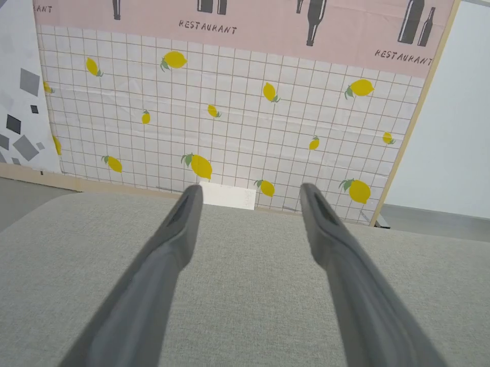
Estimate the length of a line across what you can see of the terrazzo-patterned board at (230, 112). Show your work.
Actual size ≈ 127.5 cm
Edge pixels: (49, 112), (414, 112)
Size in pixels = 414 - 49 = 365 px
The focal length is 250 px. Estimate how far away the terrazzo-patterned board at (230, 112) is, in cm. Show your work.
Depth = focal length * actual size / size in pixels = 250 * 127.5 / 365 = 87.3 cm
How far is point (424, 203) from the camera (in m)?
1.131
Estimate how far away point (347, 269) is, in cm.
7.2
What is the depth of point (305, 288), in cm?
27.7
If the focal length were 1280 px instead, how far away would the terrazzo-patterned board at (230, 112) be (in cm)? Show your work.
Depth = focal length * actual size / size in pixels = 1280 * 127.5 / 365 = 447.1 cm
